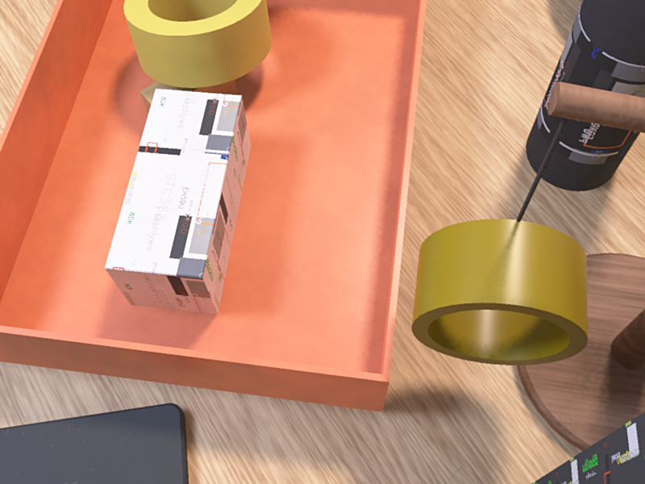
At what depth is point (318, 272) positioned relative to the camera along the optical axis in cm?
54.3

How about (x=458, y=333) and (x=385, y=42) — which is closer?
(x=458, y=333)

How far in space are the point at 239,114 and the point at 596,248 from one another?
0.295 meters

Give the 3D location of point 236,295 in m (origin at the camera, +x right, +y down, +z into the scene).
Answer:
(-0.065, 0.041, 0.535)

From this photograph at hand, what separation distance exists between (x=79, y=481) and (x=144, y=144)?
0.238 m

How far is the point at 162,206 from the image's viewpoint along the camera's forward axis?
49.5 centimetres

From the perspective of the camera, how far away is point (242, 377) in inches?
18.31

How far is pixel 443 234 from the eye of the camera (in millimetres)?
385

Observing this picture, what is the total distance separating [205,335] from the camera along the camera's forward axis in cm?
52.1

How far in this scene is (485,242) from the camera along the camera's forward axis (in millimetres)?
366

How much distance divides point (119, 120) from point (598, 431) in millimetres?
452

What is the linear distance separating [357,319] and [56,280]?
0.234 meters

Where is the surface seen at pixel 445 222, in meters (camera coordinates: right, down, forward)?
(0.098, -0.016, 0.564)

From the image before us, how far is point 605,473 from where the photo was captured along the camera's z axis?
0.935 ft

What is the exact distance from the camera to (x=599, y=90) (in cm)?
27.8

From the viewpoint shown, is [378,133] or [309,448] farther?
[378,133]

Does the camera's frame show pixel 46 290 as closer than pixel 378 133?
Yes

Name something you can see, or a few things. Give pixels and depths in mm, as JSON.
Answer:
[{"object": "box", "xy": [182, 202], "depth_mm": 496}]
